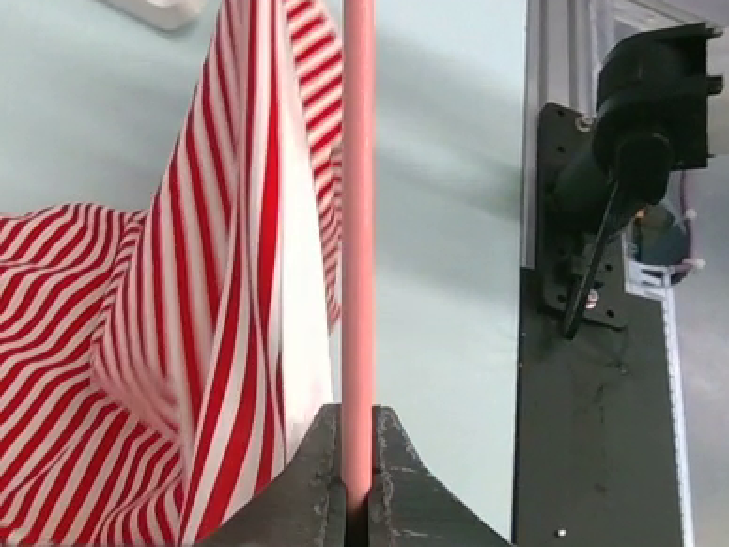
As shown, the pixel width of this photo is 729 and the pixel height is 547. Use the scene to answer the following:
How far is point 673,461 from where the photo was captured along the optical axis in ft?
1.588

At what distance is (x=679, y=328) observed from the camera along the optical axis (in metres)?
0.549

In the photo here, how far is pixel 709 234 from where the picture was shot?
2.012 feet

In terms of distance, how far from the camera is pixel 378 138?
550 millimetres

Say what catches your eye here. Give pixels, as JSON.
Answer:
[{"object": "hanger", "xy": [357, 164]}]

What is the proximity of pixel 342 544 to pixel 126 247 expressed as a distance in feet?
1.110

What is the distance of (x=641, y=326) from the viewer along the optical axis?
0.537 m

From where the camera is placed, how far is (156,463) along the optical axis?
317 millimetres

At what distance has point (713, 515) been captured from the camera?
1.554 ft

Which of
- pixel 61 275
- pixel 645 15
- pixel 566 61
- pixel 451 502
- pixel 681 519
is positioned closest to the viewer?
pixel 451 502

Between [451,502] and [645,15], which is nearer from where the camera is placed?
[451,502]

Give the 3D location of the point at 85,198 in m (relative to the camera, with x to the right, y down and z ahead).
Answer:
(-0.168, -0.045, 0.447)

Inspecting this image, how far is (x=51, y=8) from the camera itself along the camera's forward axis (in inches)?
20.14

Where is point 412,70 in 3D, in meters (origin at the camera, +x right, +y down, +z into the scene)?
(0.038, -0.160, 0.598)

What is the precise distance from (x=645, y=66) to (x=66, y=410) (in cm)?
38.5

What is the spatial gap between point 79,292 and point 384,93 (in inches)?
11.63

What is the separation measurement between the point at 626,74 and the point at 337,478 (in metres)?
0.429

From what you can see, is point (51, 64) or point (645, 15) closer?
point (51, 64)
